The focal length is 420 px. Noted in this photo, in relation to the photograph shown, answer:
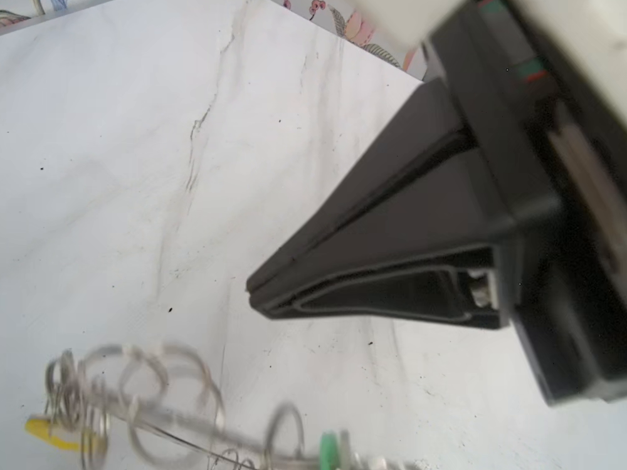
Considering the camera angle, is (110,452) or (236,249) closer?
(110,452)

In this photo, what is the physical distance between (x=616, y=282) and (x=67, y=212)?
356 millimetres

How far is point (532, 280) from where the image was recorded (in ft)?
0.342

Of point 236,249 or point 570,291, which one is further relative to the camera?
point 236,249

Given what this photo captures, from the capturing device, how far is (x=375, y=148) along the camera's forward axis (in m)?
0.114

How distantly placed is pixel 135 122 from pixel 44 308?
0.194 metres

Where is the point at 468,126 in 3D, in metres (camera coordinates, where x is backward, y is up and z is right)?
(-0.098, 0.024, 0.036)

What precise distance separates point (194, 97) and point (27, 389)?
0.990 feet

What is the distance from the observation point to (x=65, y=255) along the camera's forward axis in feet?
1.024

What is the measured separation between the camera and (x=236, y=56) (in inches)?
20.76

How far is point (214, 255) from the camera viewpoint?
0.336 m

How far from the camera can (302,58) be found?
1.831ft

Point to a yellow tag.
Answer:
(56, 438)

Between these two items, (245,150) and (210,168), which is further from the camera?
(245,150)

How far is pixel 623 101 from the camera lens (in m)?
0.061

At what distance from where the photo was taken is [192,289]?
1.031ft

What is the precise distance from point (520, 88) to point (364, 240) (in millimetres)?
48

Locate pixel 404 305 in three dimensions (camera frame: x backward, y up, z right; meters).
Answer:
(-0.133, -0.021, 0.030)
